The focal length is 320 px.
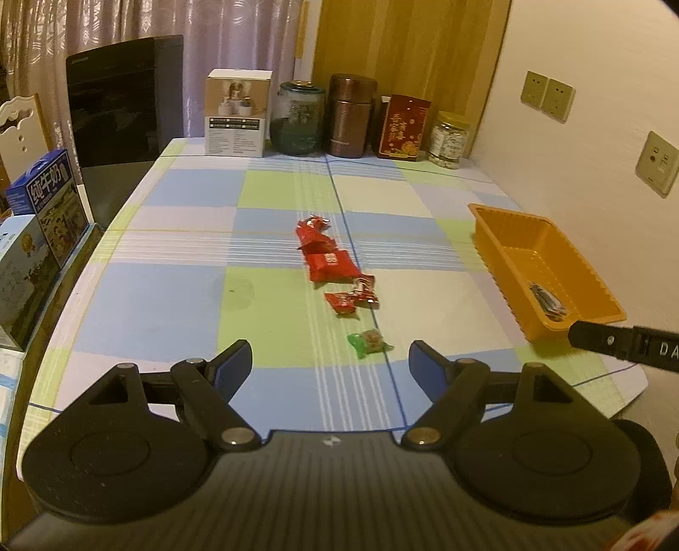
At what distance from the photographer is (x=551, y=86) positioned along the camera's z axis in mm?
506

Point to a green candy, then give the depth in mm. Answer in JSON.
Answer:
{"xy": [368, 342], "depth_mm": 324}

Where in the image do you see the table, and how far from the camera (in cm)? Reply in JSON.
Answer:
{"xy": [178, 237], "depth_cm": 42.5}

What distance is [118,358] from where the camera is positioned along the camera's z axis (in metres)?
0.27

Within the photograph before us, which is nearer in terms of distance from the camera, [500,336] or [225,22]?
[500,336]

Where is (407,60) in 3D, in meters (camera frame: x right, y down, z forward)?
(0.195, -0.527, 0.664)

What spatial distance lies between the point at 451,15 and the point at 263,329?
84.9 centimetres

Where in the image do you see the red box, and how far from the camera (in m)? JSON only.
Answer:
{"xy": [403, 126], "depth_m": 0.697}

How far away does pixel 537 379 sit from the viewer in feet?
0.26

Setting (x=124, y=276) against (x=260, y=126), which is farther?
(x=260, y=126)

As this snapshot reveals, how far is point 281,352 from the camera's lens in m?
0.31

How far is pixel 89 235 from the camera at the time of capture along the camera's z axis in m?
0.80

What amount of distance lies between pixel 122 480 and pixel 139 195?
57.6 centimetres

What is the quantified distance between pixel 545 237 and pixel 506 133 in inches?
14.03

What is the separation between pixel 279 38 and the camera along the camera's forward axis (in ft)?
3.93

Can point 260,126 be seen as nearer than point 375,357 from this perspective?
No

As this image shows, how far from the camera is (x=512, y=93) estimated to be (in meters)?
0.65

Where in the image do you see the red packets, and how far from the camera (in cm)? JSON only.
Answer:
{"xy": [329, 261], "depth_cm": 39.6}

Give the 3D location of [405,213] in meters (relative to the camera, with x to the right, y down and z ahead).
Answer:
(0.137, -0.100, 0.562)

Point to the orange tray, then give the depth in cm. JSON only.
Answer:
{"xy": [487, 229], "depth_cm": 43.7}

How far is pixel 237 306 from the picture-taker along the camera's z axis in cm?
34.9

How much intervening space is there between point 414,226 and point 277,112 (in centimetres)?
39.8
